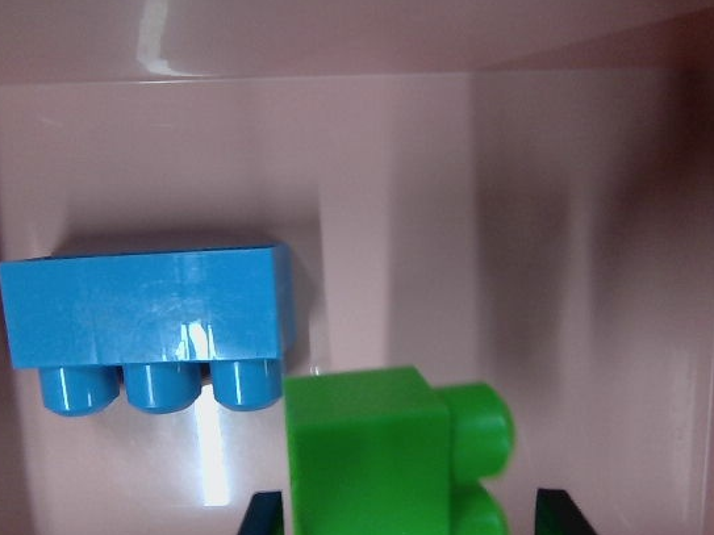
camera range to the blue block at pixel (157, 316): 21 cm
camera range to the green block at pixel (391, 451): 13 cm
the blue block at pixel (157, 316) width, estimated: 6 cm
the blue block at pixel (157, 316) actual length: 10 cm
